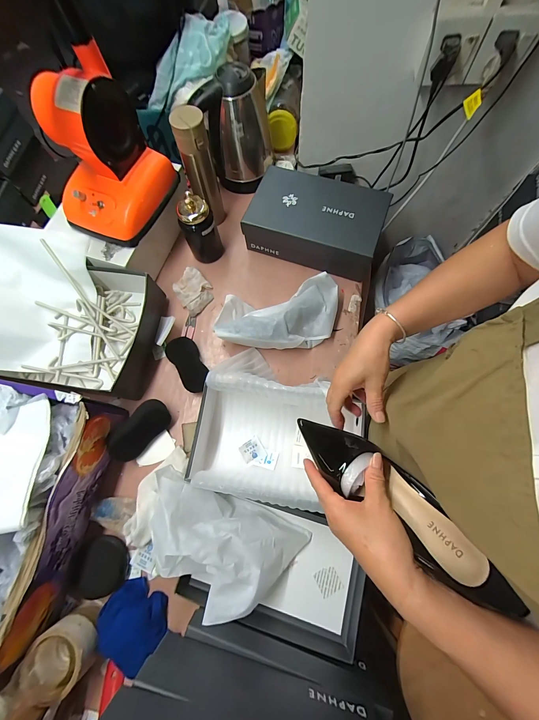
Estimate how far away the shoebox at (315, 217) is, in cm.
65.6
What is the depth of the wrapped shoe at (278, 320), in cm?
60.4
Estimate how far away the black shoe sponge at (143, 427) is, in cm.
55.7
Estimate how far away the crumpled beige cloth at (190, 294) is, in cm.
66.4
